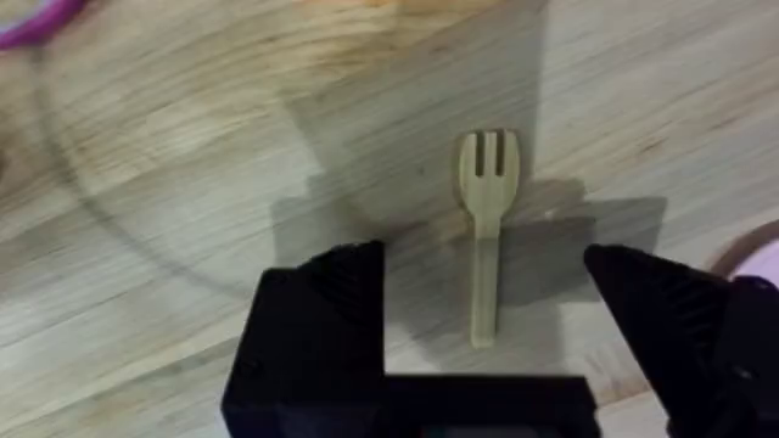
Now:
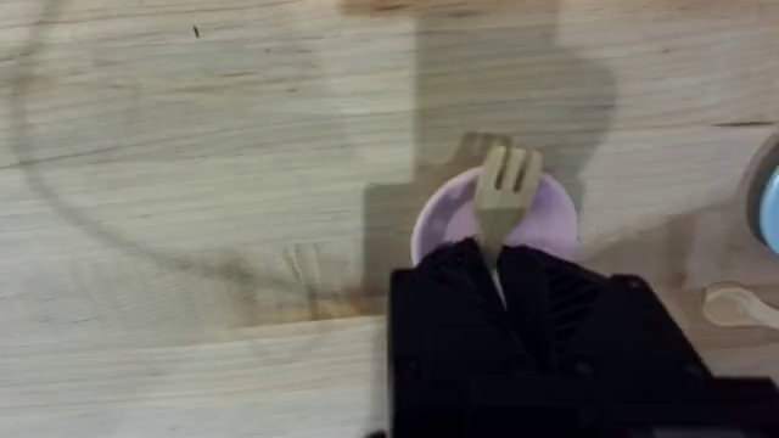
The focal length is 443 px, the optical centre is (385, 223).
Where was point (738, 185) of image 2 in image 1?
out of view
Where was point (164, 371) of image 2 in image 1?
out of view
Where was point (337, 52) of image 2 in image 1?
[612, 195]
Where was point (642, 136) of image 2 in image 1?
out of view
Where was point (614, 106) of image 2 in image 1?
out of view
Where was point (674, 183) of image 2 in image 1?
out of view
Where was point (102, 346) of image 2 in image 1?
out of view
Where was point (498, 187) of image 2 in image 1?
moved
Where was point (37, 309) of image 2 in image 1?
out of view
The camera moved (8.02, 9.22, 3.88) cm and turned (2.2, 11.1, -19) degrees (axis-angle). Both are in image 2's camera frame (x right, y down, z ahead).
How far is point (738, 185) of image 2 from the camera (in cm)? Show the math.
Same point in image 1: out of view, so can't triangulate
Estimated depth ≈ 21.9 cm
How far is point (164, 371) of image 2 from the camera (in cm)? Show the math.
Same point in image 1: out of view, so can't triangulate
Estimated depth ≈ 23.8 cm
